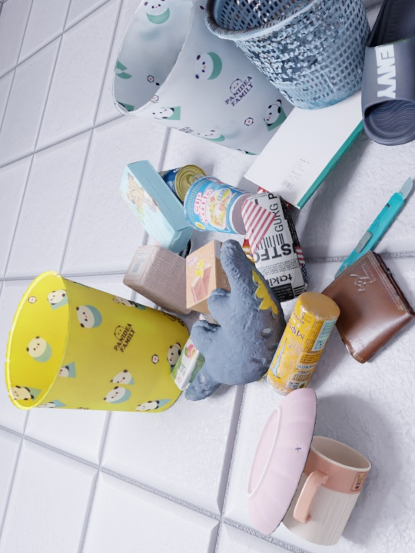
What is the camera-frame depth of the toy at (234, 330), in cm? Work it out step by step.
Opposite edges: (240, 245), (186, 398)
Actual size parallel to the image plane: about 23.6 cm
Size in pixels = sqrt((240 - 186)^2 + (398 - 245)^2) = 162 px
Focal length: about 710 px
Depth = focal length * actual size / size in pixels = 710 * 23.6 / 162 = 103.4 cm
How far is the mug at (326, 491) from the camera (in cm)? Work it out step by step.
Opposite edges: (345, 444), (307, 541)
Actual size parallel to the image plane: about 12.6 cm
Size in pixels = sqrt((345 - 307)^2 + (541 - 444)^2) = 104 px
Depth = focal length * actual size / size in pixels = 710 * 12.6 / 104 = 86.0 cm
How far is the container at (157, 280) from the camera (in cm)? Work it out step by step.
Opposite edges: (123, 278), (191, 312)
Actual size parallel to the image plane: about 13.4 cm
Size in pixels = sqrt((191 - 123)^2 + (312 - 278)^2) = 76 px
Depth = focal length * actual size / size in pixels = 710 * 13.4 / 76 = 125.2 cm
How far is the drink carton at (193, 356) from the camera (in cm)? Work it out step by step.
Opposite edges: (210, 315), (177, 388)
Actual size parallel to the image plane: about 13.2 cm
Size in pixels = sqrt((210 - 177)^2 + (388 - 315)^2) = 80 px
Depth = focal length * actual size / size in pixels = 710 * 13.2 / 80 = 117.2 cm
